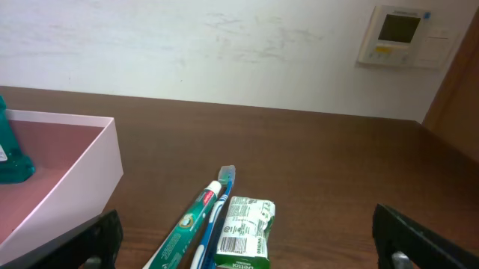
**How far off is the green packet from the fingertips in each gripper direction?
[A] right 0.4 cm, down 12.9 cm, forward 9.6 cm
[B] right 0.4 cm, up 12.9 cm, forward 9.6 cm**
[A]

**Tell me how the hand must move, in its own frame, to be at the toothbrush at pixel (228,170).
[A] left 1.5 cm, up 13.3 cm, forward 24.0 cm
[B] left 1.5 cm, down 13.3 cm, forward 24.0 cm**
[B]

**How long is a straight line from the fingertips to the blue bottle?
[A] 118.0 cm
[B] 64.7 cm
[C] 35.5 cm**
[C]

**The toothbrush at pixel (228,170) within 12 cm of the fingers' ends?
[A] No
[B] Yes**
[A]

